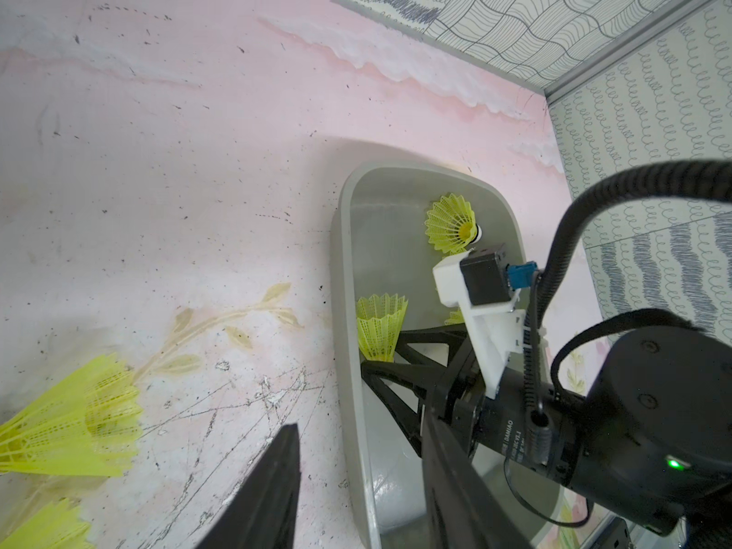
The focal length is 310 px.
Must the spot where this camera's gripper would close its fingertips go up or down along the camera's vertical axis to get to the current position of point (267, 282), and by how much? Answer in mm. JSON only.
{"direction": "up", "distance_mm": 42}

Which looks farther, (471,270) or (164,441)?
(164,441)

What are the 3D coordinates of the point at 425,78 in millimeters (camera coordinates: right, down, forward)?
(87, -271, 448)

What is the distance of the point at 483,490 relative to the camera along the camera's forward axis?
0.229 feet

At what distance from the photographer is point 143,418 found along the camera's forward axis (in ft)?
0.689

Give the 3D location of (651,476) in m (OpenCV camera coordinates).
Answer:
(0.125, 0.083, 0.139)

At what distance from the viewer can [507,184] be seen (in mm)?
511

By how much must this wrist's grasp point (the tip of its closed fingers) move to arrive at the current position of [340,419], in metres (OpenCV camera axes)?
(-0.022, 0.075, 0.187)

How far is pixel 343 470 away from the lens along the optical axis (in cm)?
27.6

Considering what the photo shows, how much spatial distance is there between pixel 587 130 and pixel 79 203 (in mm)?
853

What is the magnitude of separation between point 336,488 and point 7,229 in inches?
11.59

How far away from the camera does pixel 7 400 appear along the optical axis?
0.584 feet

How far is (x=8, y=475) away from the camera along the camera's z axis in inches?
6.83

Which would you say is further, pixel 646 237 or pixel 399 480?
pixel 646 237

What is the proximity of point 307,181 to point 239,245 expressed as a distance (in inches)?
3.73

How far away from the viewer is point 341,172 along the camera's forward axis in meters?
0.335

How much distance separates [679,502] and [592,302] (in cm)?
52.7

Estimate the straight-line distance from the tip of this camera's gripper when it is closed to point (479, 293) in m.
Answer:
0.124

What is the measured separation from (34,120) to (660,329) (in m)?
0.397

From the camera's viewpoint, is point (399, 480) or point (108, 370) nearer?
point (108, 370)

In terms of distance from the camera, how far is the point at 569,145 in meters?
0.697

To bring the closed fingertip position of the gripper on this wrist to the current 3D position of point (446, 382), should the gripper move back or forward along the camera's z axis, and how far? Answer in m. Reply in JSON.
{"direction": "forward", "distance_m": 0.113}

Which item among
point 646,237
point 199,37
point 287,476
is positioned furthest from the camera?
point 646,237

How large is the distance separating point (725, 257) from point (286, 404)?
72.3 centimetres

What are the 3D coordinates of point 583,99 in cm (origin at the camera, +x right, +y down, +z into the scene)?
(47.3, -35.6, 66.7)

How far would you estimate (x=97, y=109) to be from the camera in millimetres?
227

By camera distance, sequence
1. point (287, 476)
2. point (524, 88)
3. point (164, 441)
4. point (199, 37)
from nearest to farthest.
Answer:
point (287, 476) < point (164, 441) < point (199, 37) < point (524, 88)
